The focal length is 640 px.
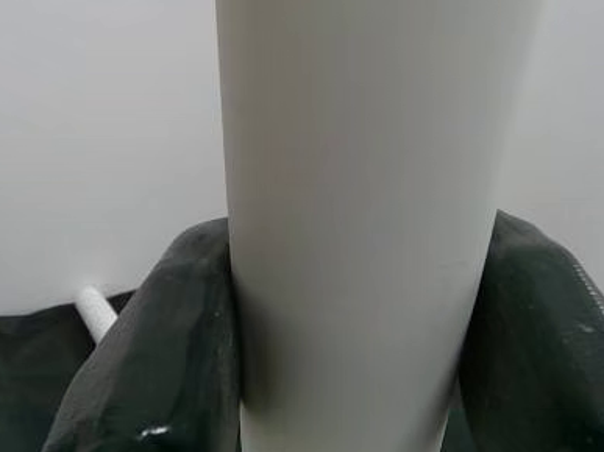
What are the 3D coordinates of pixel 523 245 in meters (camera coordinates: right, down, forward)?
(0.027, 0.002, 0.077)

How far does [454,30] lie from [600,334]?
1.33 inches

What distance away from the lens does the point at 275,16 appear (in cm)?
6.0

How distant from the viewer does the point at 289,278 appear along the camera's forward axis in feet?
0.234

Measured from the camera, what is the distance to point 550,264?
0.073m

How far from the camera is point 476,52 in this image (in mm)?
60

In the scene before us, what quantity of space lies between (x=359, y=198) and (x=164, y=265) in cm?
2.7

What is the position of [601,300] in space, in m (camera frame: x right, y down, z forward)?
(0.033, 0.008, 0.068)

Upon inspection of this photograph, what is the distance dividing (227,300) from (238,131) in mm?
21

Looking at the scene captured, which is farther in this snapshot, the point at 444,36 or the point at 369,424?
the point at 369,424

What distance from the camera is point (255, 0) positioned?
6.1 cm

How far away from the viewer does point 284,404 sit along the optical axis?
0.082m

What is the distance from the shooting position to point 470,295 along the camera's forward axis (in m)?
0.075

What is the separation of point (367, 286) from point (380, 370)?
12 mm

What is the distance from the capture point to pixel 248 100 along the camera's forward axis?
0.065 m

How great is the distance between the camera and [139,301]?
7.0 centimetres

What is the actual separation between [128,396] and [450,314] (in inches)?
1.47

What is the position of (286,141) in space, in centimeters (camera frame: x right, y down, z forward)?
(-0.2, -0.9, 6.4)
